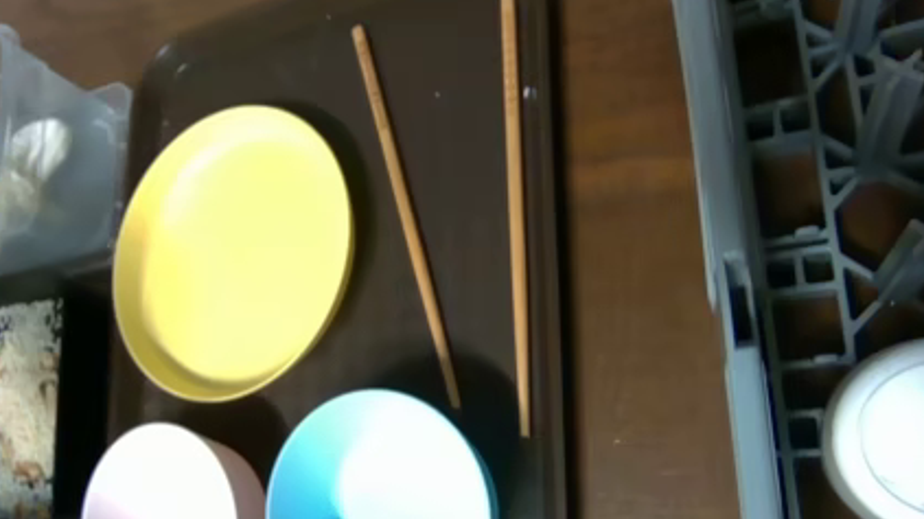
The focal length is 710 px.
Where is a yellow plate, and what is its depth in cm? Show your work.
Location: (235, 248)
Edge pixels: (166, 387), (299, 121)
Apparent size = sqrt((299 - 166)**2 + (387 - 121)**2) = 297 px
Real size ~ 18.2 cm
Depth = focal length * real size / apparent size = 710 * 18.2 / 297 = 43.5 cm
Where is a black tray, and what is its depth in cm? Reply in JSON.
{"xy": [268, 58], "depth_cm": 45.9}
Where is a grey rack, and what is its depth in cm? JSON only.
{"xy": [885, 79], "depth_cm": 22.7}
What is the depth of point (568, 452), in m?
0.340
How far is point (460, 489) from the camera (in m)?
0.355
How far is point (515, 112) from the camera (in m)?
0.368
